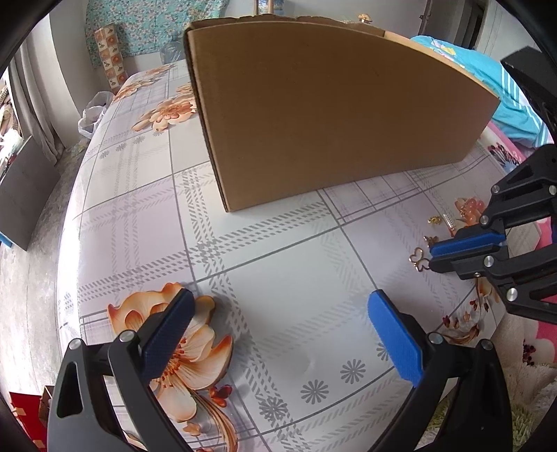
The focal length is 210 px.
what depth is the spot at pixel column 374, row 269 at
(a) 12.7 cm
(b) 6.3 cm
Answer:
(a) 12.7 cm
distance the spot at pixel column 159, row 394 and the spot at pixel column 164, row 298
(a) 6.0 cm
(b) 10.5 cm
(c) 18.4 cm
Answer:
(a) 6.0 cm
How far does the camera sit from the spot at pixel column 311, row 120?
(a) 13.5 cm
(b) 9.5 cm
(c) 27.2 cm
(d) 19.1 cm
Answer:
(b) 9.5 cm
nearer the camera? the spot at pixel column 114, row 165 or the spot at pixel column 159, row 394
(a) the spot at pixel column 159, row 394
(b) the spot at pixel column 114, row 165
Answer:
(a) the spot at pixel column 159, row 394
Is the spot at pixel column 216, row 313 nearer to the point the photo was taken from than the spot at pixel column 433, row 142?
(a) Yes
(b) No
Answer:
(a) Yes
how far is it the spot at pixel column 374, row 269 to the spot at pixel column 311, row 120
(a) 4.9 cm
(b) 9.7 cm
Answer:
(b) 9.7 cm
